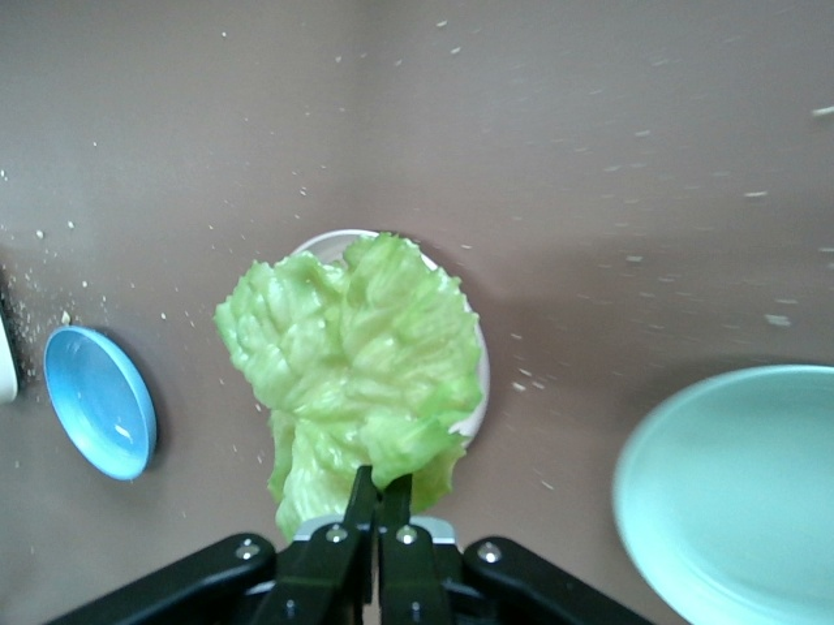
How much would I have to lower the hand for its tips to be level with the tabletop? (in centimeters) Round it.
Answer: About 21 centimeters.
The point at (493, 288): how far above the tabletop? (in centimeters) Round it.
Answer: About 0 centimeters.
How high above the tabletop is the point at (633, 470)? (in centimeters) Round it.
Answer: About 3 centimeters.
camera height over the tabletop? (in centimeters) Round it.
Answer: About 32 centimeters.
